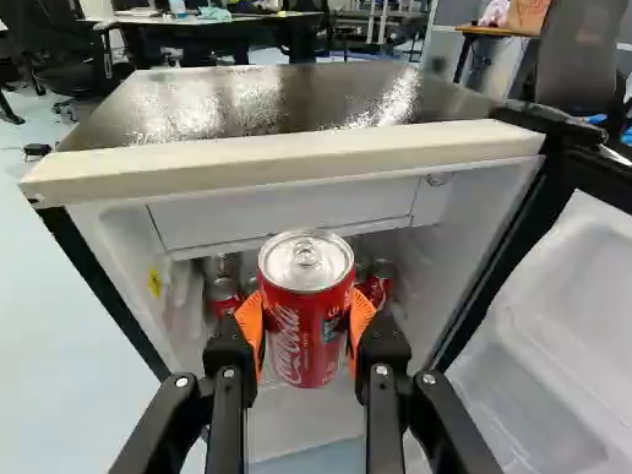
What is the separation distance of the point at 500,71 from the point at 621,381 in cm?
342.8

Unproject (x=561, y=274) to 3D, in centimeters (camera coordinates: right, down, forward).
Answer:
(22.3, 3.5, 26.8)

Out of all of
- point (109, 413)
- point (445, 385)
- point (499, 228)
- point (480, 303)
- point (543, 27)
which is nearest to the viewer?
point (445, 385)

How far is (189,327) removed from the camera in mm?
434

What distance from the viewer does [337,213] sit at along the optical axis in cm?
38.4

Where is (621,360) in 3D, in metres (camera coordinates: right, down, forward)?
(0.265, 0.107, 0.248)

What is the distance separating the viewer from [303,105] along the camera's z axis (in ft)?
1.10

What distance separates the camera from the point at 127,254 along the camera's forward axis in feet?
0.86

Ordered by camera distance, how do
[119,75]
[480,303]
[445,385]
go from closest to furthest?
[445,385] < [480,303] < [119,75]

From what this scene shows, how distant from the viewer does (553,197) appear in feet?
0.94

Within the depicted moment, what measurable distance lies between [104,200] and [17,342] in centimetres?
118.5

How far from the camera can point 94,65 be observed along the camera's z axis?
61.98 inches

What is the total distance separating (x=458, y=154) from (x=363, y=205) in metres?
0.14

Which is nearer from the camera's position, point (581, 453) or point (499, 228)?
point (581, 453)

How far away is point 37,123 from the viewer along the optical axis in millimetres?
2670

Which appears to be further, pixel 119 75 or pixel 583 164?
pixel 119 75

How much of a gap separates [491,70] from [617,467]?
348.3 cm

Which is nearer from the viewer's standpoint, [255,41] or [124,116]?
[124,116]

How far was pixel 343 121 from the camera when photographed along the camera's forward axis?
0.29 metres

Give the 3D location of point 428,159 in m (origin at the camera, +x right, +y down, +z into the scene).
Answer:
(0.098, -0.067, 0.263)

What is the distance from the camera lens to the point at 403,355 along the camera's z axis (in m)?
0.13

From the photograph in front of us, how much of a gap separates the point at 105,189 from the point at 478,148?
1.009 feet

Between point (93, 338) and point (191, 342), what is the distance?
788mm
